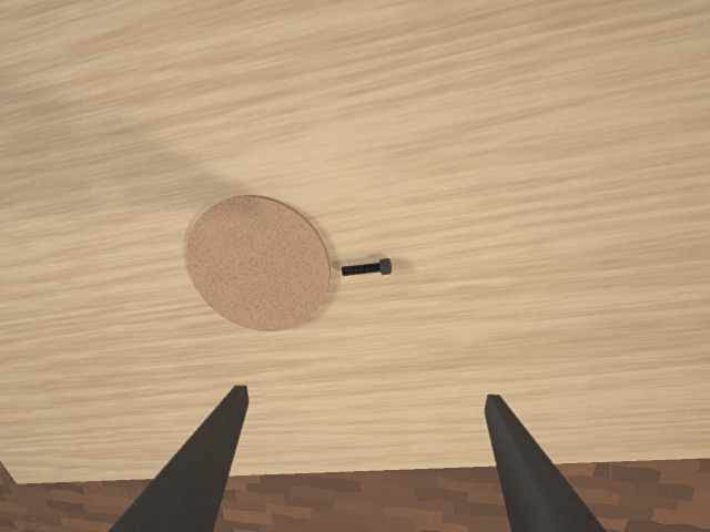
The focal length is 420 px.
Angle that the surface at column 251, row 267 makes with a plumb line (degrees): 90 deg
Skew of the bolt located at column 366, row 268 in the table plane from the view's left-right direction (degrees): 10 deg
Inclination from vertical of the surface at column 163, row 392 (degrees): 90 deg
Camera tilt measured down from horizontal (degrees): 65 deg
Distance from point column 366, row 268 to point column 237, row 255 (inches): 3 in
